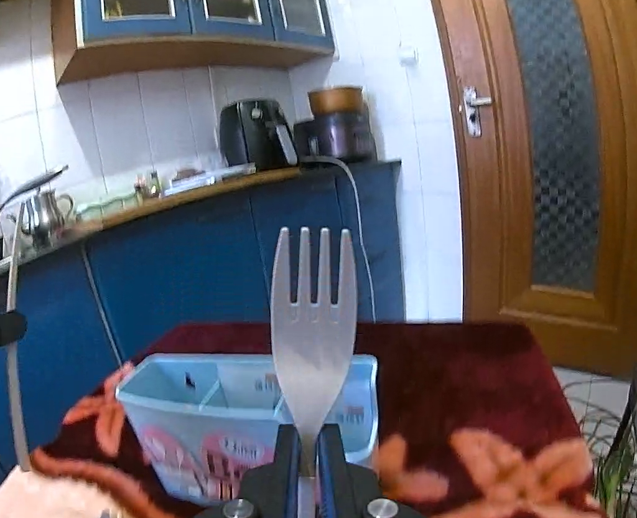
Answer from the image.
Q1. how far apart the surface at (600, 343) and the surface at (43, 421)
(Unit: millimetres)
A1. 1745 millimeters

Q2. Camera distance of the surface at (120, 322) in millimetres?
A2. 764 millimeters

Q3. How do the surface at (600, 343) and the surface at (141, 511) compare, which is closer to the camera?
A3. The surface at (141, 511)

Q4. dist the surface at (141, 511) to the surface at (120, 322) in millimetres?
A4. 605 millimeters

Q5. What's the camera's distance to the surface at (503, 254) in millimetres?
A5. 1304 millimeters

